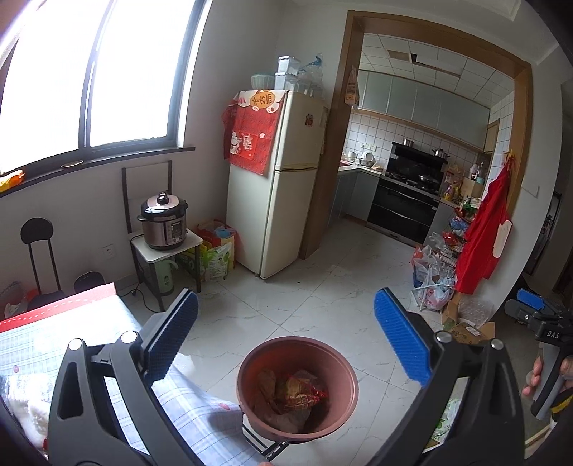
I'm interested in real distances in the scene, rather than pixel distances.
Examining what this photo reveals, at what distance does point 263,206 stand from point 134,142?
1.000 m

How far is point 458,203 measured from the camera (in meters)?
2.220

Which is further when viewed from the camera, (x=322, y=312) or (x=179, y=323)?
(x=322, y=312)

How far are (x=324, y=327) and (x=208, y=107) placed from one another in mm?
1722

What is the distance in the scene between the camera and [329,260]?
84.28 inches

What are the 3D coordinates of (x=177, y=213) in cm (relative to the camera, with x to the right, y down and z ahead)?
(-57.8, -9.1, 106.5)

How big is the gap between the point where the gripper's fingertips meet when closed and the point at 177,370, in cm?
36.4

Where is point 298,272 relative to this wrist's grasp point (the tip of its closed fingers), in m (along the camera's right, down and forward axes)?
(0.097, 0.327, 1.760)

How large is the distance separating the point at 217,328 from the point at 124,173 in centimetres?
110.2

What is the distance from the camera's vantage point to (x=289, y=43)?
4.772ft

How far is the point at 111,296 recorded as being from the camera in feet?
1.349

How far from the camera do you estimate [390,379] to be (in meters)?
1.005

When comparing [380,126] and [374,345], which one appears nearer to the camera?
[374,345]

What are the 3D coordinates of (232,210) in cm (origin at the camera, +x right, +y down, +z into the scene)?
(-42.3, -15.6, 167.2)

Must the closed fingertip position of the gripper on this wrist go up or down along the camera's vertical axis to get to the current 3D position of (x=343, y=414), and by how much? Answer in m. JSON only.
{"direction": "down", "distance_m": 0.337}

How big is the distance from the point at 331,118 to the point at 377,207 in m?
1.745

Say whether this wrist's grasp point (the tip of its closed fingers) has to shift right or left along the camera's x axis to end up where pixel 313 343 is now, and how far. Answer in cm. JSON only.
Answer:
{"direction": "right", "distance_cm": 6.3}

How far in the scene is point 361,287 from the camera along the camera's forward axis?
5.984 ft

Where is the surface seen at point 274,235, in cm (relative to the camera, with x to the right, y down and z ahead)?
(-8.5, 3.4, 155.6)

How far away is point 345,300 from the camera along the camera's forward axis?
1.650 m

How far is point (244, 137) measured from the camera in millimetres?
1388

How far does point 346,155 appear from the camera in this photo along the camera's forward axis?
3.253 meters

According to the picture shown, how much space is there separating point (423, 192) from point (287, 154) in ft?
7.031

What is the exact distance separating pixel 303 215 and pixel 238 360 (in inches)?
46.99

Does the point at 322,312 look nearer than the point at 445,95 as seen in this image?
Yes

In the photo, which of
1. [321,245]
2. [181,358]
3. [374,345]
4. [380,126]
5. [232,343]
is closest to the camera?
[181,358]

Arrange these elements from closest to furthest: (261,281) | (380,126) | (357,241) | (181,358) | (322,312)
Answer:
(181,358) → (322,312) → (261,281) → (357,241) → (380,126)
